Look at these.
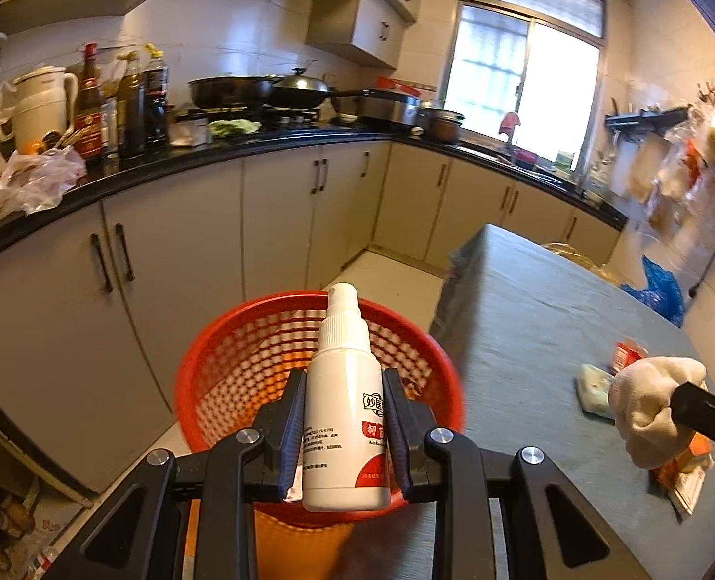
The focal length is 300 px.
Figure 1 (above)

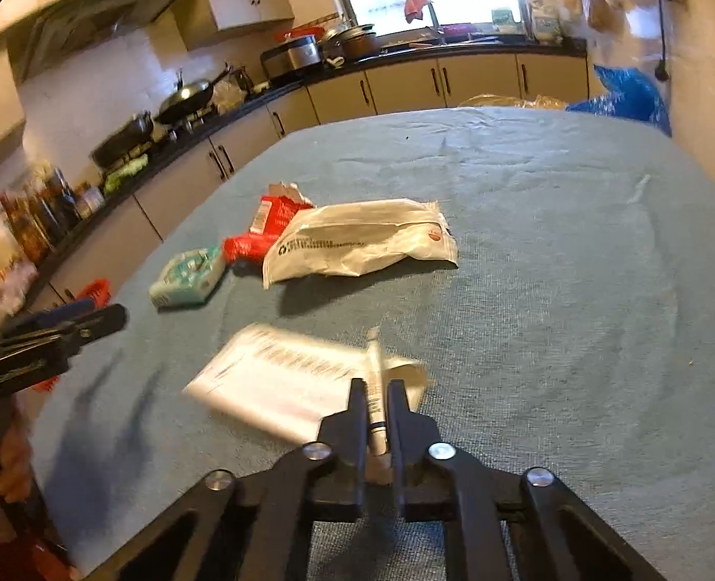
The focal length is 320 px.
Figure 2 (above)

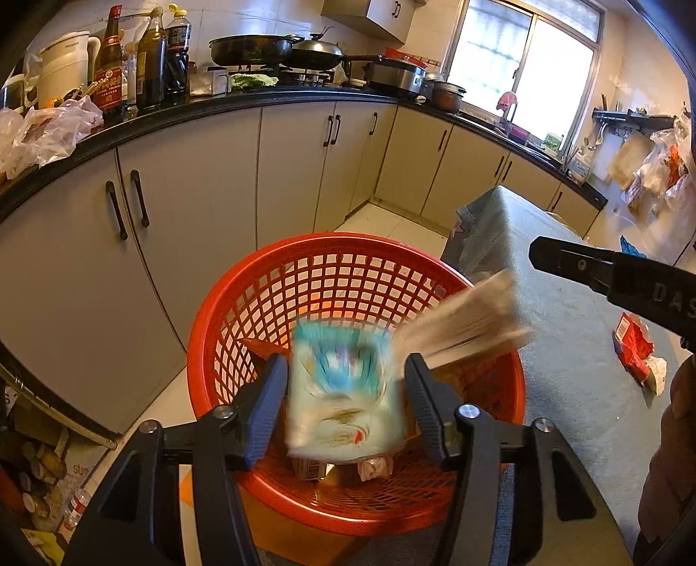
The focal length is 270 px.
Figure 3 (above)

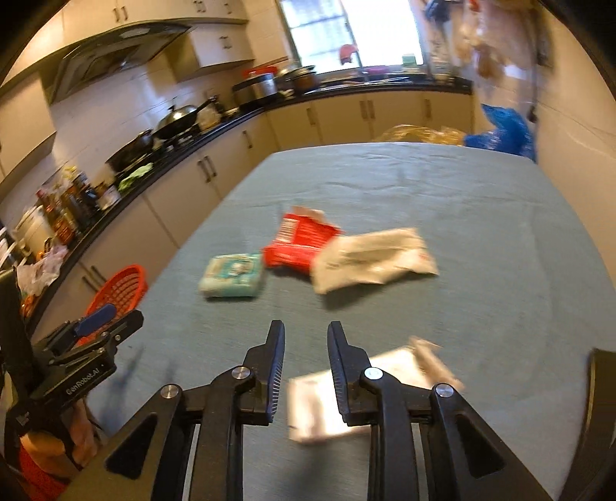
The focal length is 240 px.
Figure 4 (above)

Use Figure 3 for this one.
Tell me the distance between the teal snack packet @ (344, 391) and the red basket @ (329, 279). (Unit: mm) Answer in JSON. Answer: {"estimate_mm": 146}
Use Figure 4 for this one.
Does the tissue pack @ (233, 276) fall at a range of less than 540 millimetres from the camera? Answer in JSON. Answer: {"estimate": true}
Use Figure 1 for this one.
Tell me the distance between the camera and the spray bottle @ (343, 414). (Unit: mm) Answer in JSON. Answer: {"estimate_mm": 93}
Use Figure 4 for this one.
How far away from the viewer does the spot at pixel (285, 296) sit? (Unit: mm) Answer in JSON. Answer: {"estimate_mm": 245}
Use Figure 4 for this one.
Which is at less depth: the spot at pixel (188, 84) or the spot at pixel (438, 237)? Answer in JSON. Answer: {"estimate": "spot at pixel (438, 237)"}
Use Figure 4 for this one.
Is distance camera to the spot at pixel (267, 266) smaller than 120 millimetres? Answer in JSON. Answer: {"estimate": false}
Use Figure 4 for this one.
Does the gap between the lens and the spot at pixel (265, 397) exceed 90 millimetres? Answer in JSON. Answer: {"estimate": false}
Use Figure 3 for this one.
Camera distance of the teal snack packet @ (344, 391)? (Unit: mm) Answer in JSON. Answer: {"estimate_mm": 98}
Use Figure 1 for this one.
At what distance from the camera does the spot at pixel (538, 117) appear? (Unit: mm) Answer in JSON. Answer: {"estimate_mm": 1611}
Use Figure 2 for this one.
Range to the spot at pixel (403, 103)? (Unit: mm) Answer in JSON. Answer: {"estimate_mm": 1398}
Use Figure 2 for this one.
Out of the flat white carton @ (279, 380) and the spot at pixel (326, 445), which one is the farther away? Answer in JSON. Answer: {"estimate": "flat white carton @ (279, 380)"}
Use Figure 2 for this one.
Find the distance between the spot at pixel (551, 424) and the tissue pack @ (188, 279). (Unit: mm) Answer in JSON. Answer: {"estimate_mm": 267}
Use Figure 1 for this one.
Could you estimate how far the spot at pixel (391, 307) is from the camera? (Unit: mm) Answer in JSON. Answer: {"estimate_mm": 1521}
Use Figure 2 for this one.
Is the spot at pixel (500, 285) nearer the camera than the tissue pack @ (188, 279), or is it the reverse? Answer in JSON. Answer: {"estimate": "spot at pixel (500, 285)"}
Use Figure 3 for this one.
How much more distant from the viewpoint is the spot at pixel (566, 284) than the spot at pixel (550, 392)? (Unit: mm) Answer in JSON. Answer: {"estimate_mm": 122}
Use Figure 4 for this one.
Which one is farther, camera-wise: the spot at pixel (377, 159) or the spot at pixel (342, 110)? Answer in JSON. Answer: {"estimate": "spot at pixel (342, 110)"}
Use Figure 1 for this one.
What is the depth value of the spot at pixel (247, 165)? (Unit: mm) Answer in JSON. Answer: {"estimate_mm": 708}
